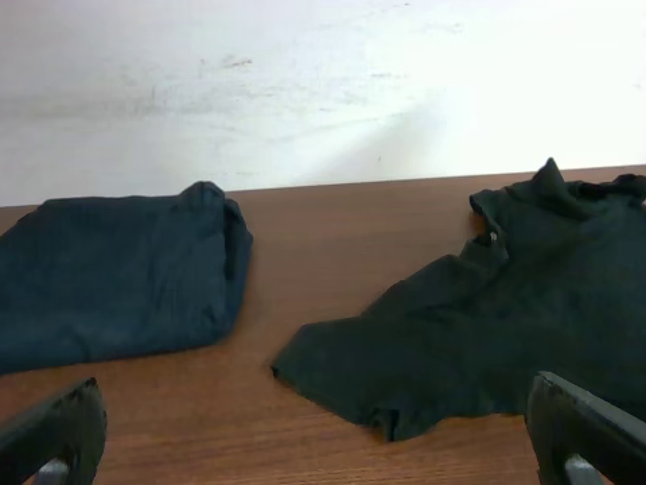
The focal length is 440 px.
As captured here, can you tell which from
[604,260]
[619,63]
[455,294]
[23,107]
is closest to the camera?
[455,294]

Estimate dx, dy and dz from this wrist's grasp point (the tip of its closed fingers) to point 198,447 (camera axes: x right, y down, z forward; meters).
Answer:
(-0.076, 0.095, 0.177)

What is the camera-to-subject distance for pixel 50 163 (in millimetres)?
573

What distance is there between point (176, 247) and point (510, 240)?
13.42 inches

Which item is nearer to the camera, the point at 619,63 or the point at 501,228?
the point at 501,228

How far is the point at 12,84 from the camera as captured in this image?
520 mm

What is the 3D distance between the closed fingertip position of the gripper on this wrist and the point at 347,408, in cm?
21.3

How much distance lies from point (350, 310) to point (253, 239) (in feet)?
0.547

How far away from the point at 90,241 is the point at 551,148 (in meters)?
0.608

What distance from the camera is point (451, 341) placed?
1.115 ft

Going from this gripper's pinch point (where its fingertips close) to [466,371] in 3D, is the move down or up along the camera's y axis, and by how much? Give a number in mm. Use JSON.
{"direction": "down", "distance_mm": 59}

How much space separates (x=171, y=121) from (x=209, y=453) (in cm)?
42.8

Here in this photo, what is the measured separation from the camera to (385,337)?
0.346 metres

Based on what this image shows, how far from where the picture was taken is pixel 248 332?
0.365 m

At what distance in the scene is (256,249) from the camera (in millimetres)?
478

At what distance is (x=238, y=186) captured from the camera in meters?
0.616

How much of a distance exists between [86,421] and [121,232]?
0.381 m

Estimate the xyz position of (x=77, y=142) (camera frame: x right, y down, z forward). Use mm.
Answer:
(-319, -130, 562)

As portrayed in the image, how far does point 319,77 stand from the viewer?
55.1 cm

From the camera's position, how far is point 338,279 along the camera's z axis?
425 millimetres

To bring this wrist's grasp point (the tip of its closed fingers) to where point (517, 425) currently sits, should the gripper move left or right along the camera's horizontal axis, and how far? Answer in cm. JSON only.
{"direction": "right", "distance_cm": 12.6}

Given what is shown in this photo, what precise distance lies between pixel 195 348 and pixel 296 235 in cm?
19.6

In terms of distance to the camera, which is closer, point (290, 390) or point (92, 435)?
point (92, 435)

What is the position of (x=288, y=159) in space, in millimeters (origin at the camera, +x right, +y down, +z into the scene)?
(-47, -114, 603)

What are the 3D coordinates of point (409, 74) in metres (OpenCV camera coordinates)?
(0.111, -0.214, 0.559)

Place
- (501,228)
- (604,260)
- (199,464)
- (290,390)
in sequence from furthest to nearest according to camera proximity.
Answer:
1. (501,228)
2. (604,260)
3. (290,390)
4. (199,464)
